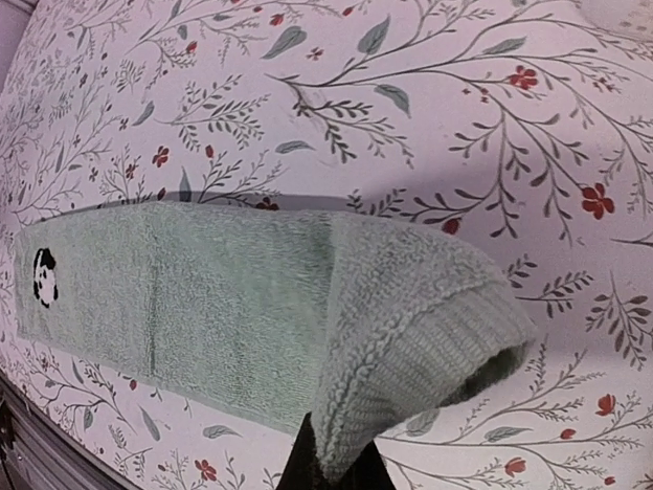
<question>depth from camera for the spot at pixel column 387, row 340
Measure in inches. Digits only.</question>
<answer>3.4</answer>
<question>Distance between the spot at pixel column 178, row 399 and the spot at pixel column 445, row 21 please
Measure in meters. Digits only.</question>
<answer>0.297</answer>
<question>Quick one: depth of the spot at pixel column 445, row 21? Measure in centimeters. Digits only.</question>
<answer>17.4</answer>
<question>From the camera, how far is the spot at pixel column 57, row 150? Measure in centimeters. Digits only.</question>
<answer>30.5</answer>
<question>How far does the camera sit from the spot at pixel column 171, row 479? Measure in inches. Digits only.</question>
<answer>8.5</answer>
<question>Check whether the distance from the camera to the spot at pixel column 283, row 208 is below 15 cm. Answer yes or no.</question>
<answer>no</answer>
